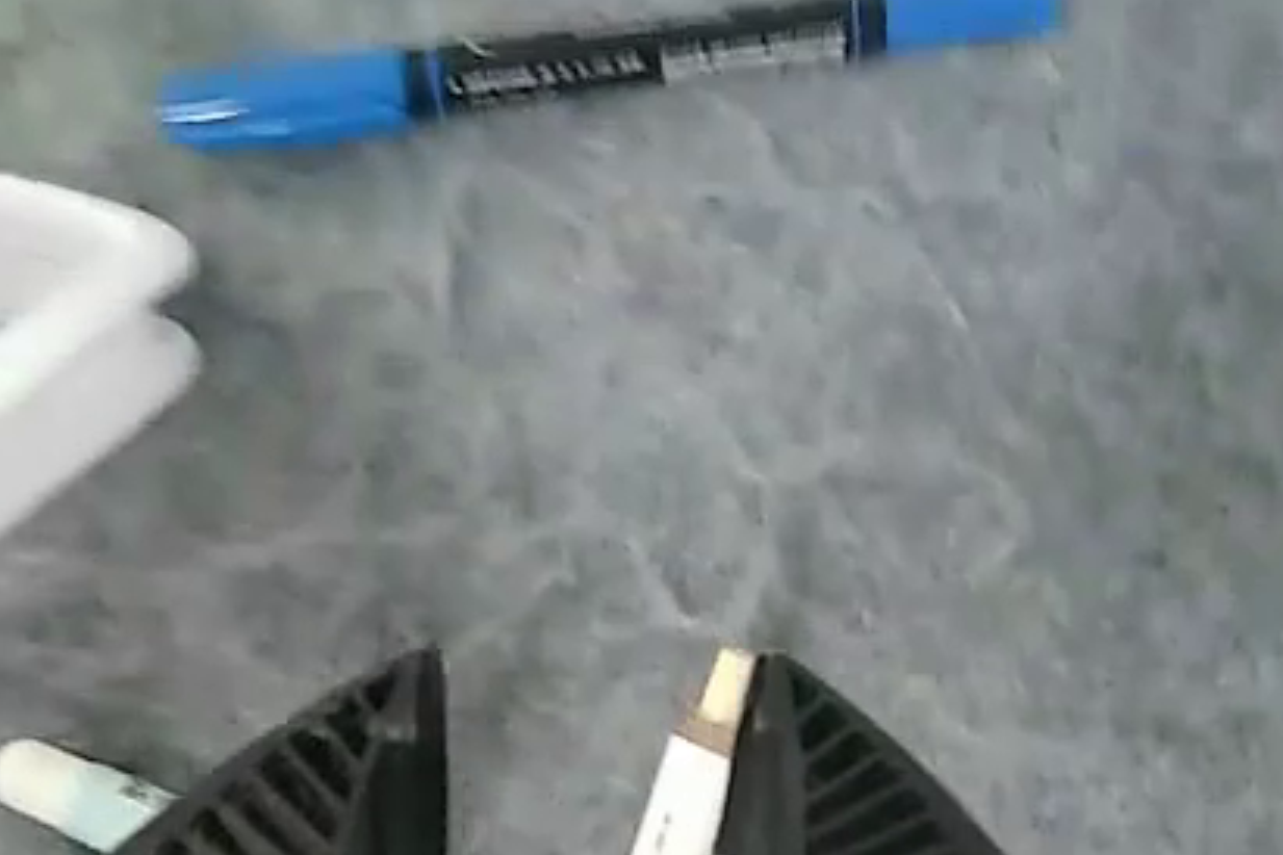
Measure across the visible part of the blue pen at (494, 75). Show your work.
Real size: about 14.9 cm
Edges: (160, 118), (1064, 3)
Size in pixels = sqrt((1064 - 160)^2 + (118 - 3)^2) = 911 px
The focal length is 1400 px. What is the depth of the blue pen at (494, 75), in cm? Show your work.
Distance from the camera = focal length * real size / size in pixels = 1400 * 14.9 / 911 = 22.9 cm
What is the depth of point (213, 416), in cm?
23.6
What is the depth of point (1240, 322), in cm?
21.7
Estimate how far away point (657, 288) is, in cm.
22.9
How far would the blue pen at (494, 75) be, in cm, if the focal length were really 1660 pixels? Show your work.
Distance from the camera = focal length * real size / size in pixels = 1660 * 14.9 / 911 = 27.2 cm
